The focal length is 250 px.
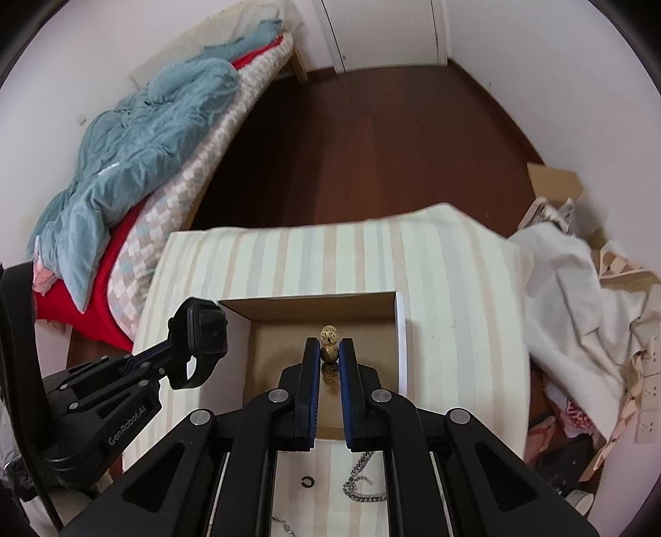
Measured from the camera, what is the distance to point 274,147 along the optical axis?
3.980 ft

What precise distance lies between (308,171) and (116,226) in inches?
32.54

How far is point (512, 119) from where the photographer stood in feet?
2.718

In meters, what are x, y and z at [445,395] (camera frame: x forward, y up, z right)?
(0.212, -0.112, 0.113)

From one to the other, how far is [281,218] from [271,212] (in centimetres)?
6.8

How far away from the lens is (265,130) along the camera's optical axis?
4.370ft

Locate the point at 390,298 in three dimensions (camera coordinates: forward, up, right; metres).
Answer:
(0.209, -0.014, 0.052)

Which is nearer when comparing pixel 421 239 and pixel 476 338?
pixel 476 338

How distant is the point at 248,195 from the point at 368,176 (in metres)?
0.542

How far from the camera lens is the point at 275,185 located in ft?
3.486

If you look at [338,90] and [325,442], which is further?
[338,90]

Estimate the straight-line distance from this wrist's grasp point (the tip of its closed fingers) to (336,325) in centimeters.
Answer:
14.0

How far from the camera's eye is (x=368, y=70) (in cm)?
150.1

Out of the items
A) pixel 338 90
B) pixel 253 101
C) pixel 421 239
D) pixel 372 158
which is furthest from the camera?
pixel 338 90

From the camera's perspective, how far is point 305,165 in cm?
107.5

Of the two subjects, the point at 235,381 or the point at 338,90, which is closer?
the point at 235,381

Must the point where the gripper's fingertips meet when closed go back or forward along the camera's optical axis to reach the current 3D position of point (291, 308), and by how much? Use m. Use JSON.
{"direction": "forward", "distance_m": 0.116}

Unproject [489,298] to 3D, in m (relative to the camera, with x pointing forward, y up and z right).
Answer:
(0.238, -0.019, 0.175)

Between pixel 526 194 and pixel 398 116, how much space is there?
75.7 centimetres

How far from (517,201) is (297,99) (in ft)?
5.033

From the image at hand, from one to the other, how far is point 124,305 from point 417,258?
1.699 feet

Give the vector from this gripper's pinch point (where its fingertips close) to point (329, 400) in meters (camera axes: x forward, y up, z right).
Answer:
(0.109, -0.085, 0.000)

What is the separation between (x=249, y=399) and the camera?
25.8cm

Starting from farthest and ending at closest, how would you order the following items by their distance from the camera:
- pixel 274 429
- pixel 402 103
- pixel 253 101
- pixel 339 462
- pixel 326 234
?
pixel 402 103, pixel 253 101, pixel 326 234, pixel 339 462, pixel 274 429

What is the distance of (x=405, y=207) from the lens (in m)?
0.855

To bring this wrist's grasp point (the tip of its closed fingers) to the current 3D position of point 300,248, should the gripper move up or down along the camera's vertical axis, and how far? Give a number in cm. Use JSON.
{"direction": "up", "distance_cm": 7.8}

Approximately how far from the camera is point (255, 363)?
275mm
